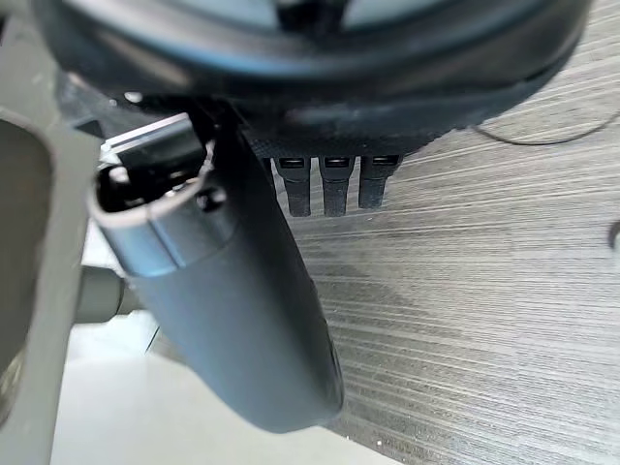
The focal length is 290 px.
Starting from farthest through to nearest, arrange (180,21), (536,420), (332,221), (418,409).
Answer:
(332,221)
(418,409)
(536,420)
(180,21)

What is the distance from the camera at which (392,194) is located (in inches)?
27.15

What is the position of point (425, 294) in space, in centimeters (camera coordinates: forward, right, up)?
(61.3, 23.4, -11.9)

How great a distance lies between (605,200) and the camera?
1.523 ft

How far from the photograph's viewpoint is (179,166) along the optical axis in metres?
0.052

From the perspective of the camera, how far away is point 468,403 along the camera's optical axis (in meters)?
0.535

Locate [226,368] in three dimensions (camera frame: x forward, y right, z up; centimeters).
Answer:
(6.0, -1.8, -2.7)

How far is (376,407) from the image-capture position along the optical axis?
0.633 meters

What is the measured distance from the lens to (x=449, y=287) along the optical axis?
0.587 meters

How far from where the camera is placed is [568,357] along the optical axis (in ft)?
1.523

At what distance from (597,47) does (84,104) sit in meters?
0.768

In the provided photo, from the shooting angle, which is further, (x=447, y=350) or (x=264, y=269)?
(x=447, y=350)

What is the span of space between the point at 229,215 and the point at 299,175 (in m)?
0.088

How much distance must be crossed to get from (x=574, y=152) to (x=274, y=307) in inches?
25.78

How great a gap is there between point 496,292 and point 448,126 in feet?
1.920

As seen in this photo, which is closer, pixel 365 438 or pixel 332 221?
pixel 365 438

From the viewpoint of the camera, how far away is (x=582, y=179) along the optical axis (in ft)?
1.595

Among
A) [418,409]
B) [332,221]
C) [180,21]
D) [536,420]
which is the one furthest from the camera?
[332,221]

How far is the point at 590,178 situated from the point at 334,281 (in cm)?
53.3

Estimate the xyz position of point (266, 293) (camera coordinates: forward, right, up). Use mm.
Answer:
(56, -9, -11)

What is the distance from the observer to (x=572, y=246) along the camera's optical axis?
0.482 meters

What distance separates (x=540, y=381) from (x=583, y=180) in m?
0.344

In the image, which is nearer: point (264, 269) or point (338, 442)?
point (264, 269)
